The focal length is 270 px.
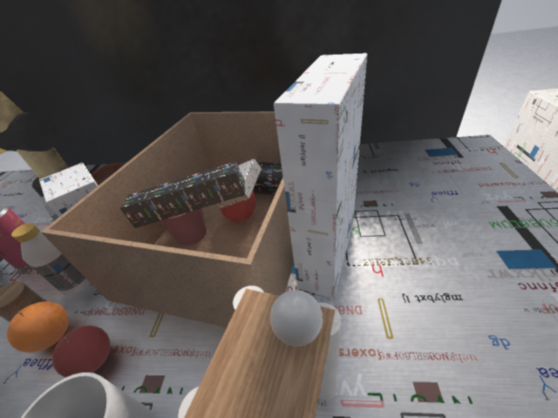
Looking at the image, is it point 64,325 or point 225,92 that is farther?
point 225,92

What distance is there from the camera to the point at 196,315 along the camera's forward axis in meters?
0.41

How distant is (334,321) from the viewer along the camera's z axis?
223 millimetres

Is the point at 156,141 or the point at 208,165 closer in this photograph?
the point at 156,141

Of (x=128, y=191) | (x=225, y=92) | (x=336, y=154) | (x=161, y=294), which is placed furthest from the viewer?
(x=225, y=92)

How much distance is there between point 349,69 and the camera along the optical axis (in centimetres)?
30.3

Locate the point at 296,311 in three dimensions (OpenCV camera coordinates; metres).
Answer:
(0.013, 0.072, 0.191)

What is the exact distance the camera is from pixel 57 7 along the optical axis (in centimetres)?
74.8

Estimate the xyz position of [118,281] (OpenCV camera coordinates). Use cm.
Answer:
(-23.8, 10.8, 40.3)

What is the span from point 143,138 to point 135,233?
619 millimetres

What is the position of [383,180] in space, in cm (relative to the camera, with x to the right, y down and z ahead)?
(24.4, -6.6, 63.7)

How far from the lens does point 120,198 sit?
471mm

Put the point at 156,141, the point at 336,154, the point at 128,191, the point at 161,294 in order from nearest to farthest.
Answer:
the point at 336,154 < the point at 161,294 < the point at 128,191 < the point at 156,141

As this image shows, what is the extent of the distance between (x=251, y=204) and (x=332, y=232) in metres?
0.25

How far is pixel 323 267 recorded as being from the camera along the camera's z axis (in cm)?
38.3

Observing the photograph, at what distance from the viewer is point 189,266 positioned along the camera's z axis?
0.32 m

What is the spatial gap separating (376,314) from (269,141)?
0.42m

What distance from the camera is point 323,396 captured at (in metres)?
0.32

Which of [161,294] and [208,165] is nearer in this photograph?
[161,294]

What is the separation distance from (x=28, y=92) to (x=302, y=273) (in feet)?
3.66

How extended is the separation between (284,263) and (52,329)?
1.154ft

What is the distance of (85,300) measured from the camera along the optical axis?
47.8 centimetres

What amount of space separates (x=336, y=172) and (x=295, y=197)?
0.06 m
